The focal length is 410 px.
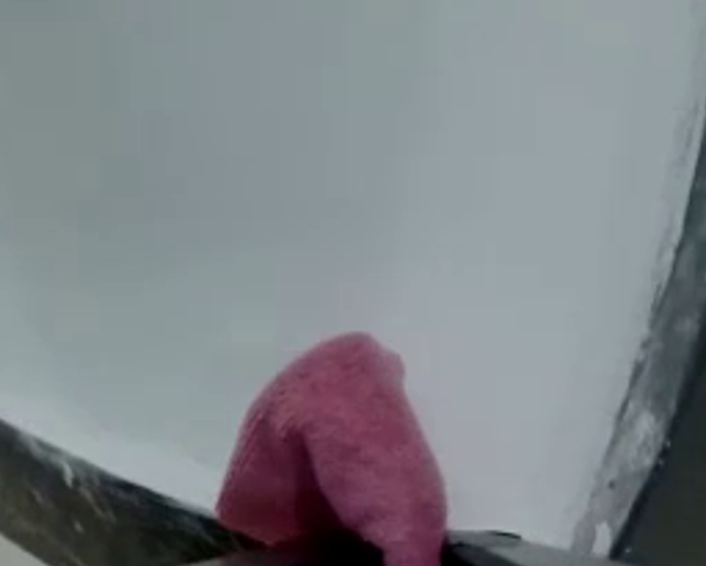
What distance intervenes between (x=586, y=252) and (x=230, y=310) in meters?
0.128

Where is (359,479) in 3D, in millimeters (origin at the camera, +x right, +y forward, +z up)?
(1, 91, -46)

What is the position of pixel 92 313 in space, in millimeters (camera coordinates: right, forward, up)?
(-119, 177, -12)

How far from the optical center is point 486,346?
0.135 meters

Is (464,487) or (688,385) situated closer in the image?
(688,385)

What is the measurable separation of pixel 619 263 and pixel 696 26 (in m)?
0.079

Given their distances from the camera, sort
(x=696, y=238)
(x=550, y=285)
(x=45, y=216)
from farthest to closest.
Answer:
1. (x=45, y=216)
2. (x=550, y=285)
3. (x=696, y=238)

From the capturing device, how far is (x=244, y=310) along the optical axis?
0.512ft

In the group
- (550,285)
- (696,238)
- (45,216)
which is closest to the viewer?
(696,238)

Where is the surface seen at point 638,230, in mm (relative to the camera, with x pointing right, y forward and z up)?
(88, 111, 18)

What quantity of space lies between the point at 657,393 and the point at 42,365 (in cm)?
27.4

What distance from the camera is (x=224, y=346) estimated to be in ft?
0.528

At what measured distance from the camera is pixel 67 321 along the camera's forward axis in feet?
0.601

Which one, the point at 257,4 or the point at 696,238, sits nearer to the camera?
the point at 696,238

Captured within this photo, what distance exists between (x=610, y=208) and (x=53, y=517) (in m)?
0.306

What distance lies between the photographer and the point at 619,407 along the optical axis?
0.123 metres

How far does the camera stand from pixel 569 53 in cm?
10.5

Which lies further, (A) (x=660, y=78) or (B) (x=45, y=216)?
(B) (x=45, y=216)

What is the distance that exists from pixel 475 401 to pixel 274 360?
7.7cm

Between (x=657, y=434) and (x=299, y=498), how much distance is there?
0.112 metres

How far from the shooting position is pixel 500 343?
0.134 meters

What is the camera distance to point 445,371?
14.1 cm

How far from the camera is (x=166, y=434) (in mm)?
181
